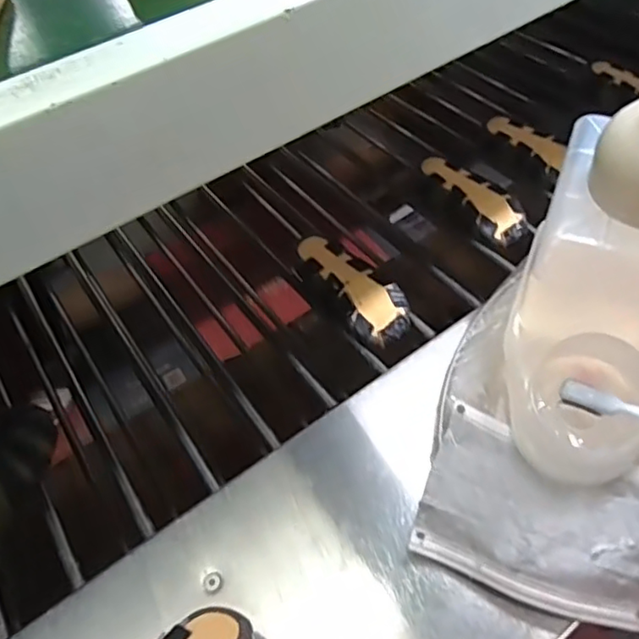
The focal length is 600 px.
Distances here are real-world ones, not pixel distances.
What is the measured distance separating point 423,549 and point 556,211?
0.887ft

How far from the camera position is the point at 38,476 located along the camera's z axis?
0.575 metres

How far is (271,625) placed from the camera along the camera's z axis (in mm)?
779

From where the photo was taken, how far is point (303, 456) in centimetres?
112.5

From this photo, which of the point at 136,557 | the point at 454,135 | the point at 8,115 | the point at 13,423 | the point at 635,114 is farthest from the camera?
the point at 454,135

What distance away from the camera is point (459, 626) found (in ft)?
1.433

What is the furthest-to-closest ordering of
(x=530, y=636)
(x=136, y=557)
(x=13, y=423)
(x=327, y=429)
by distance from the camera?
(x=327, y=429) > (x=13, y=423) > (x=136, y=557) > (x=530, y=636)

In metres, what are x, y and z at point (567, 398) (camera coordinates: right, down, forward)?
(0.189, 0.059, 0.455)

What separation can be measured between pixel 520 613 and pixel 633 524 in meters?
0.103

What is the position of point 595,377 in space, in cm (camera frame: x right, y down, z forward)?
(22.5, 4.6, 48.5)

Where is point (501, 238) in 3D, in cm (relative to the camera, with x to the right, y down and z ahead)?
(20.9, -9.4, 67.7)

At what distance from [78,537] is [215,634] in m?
0.220

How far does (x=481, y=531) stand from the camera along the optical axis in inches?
17.41

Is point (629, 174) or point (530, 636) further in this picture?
point (530, 636)

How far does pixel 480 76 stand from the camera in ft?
2.720

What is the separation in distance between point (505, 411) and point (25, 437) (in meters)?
0.435

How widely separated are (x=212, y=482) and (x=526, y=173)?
536mm

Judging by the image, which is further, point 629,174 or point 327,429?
point 327,429

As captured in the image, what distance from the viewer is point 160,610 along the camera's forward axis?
47.1 centimetres

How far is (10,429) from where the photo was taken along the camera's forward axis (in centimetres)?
57.3

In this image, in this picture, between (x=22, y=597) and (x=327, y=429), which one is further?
(x=327, y=429)

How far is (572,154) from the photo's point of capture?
461 millimetres

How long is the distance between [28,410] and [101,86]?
1.298 feet
